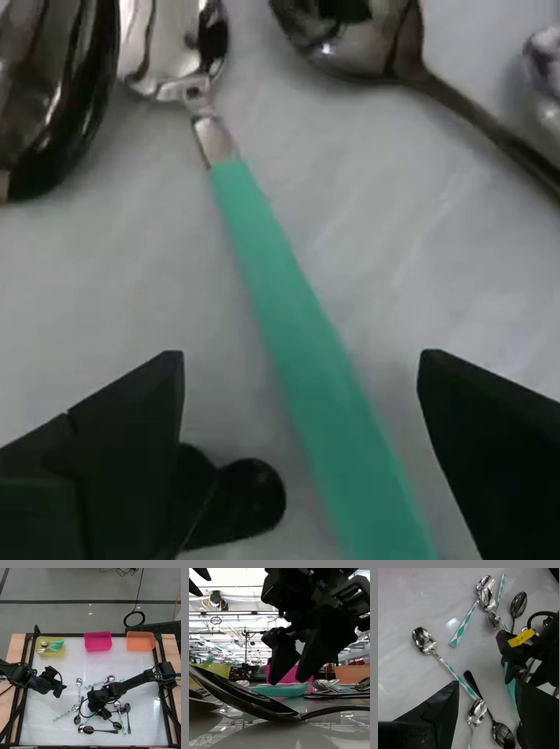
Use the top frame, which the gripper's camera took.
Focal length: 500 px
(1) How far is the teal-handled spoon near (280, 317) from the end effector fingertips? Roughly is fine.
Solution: Roughly 2 cm.
